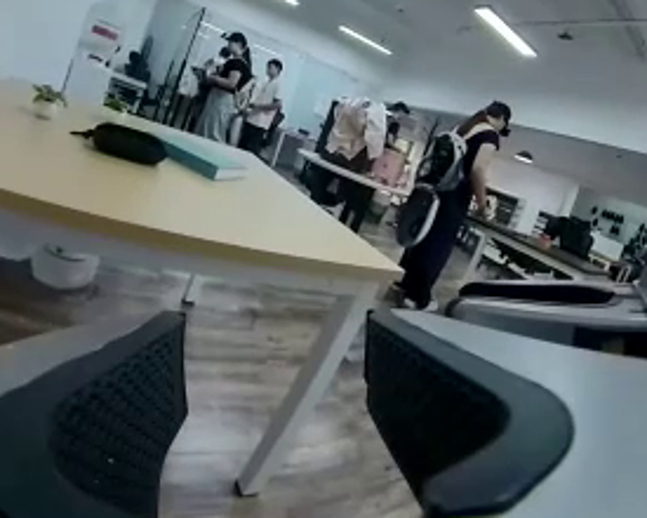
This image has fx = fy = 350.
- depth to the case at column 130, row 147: 638 mm
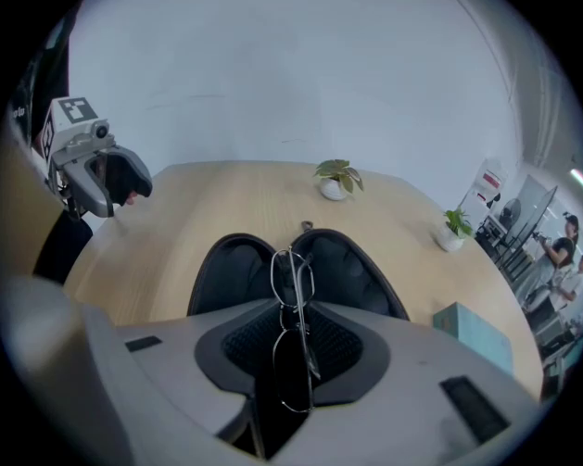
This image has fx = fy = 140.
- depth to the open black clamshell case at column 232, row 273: 117 mm
